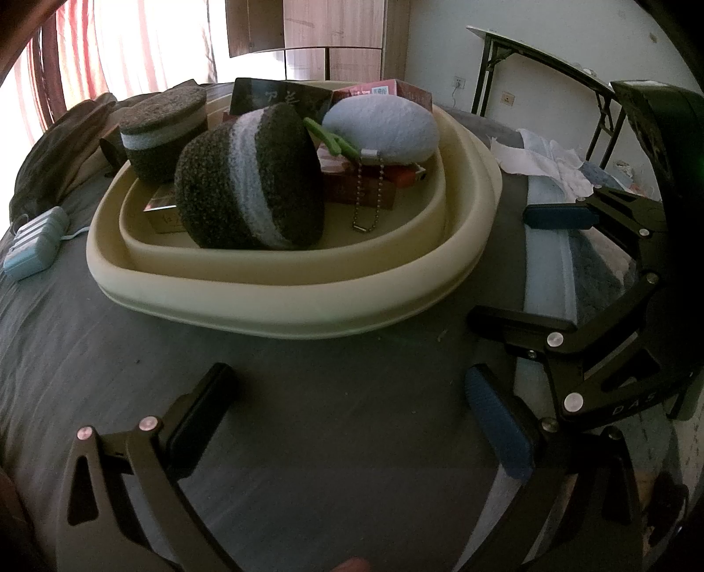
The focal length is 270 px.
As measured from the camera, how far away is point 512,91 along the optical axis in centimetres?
128.1

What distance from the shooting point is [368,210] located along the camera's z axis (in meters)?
0.16

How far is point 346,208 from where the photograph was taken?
6.27 inches

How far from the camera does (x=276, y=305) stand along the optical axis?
85 millimetres

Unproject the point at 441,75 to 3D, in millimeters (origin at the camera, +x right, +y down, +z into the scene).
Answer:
(678, -1548, 1460)

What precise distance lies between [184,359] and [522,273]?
0.841ft

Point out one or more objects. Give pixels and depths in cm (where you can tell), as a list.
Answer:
- dark striped plush puck [250,175]
- cream basin [281,303]: 8.5 cm
- pale blue case [37,242]
- bed [307,417]: 12.4 cm

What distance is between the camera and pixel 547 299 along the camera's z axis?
17.4 centimetres

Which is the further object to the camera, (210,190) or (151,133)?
(151,133)

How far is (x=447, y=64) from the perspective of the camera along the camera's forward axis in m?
1.36

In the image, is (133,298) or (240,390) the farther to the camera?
(240,390)

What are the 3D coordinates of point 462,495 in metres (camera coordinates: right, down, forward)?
(0.057, 0.105, 0.097)

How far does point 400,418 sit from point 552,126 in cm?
221.3

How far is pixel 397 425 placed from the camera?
12.3 cm

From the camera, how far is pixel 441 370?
14.1cm

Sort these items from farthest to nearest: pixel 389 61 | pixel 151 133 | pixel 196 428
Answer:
pixel 389 61
pixel 151 133
pixel 196 428

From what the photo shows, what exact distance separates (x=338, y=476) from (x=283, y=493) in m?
0.03
